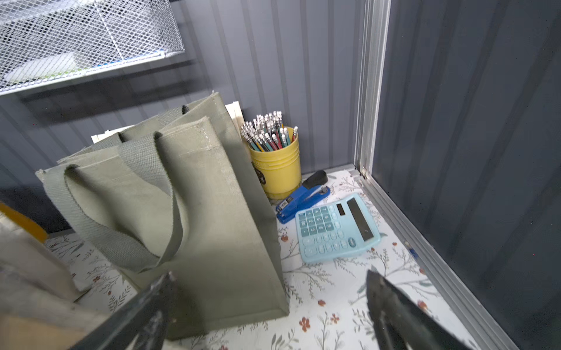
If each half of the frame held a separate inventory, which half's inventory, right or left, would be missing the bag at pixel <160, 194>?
right
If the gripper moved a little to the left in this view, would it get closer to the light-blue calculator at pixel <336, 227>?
no
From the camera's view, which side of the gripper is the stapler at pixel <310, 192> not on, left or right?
left
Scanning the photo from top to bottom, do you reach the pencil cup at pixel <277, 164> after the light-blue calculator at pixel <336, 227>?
no
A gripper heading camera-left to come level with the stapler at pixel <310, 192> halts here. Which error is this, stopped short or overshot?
overshot
